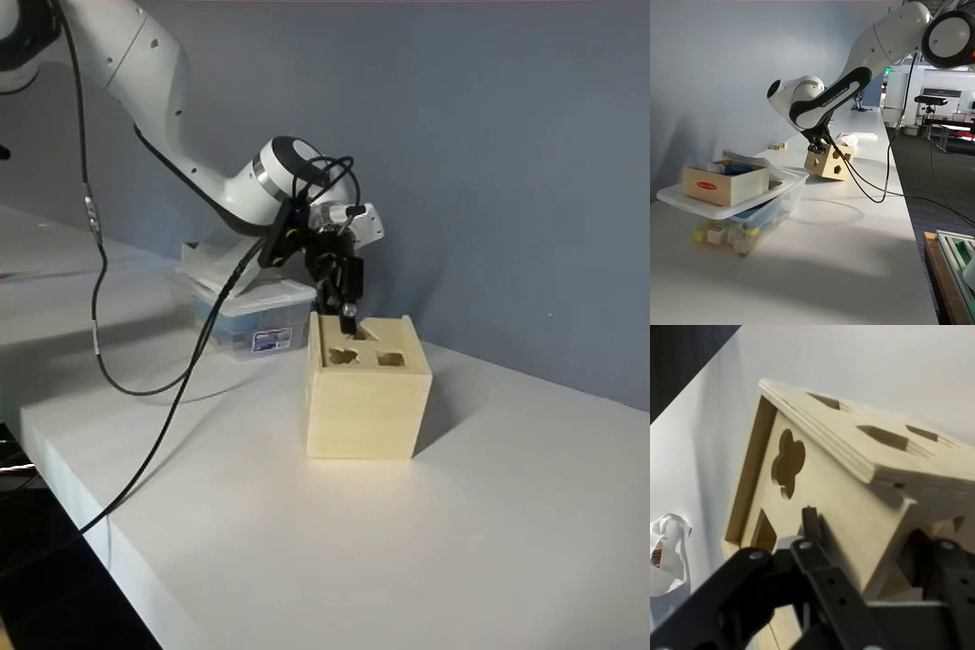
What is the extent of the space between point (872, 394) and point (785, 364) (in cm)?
14.9

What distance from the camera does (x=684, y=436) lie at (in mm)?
664

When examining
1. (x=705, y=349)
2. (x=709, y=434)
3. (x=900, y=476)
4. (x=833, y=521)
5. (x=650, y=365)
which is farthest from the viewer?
(x=650, y=365)

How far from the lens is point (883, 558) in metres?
0.13

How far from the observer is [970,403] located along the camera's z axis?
26.1 centimetres

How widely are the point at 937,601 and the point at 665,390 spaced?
3368 mm

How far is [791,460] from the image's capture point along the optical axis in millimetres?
208

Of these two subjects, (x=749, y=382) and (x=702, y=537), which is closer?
(x=749, y=382)

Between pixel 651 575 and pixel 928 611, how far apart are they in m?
0.64

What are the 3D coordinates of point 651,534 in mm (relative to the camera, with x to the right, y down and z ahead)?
(-331, 96, 666)

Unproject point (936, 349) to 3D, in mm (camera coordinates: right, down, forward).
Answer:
(101, -113, 279)

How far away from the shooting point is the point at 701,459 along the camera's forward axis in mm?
611

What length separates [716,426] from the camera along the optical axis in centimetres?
56.2

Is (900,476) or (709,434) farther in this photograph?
(709,434)

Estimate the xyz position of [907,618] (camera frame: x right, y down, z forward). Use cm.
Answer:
(2.6, 3.6, 9.2)

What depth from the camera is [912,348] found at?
293mm

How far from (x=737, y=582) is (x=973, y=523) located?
0.11 meters

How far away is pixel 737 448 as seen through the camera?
51.5 cm

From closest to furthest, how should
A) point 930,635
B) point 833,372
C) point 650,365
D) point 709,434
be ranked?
point 930,635 < point 833,372 < point 709,434 < point 650,365

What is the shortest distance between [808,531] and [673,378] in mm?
3144

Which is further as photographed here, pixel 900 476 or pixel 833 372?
pixel 833 372

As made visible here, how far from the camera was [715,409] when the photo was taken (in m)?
0.56

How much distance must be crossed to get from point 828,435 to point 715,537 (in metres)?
0.48
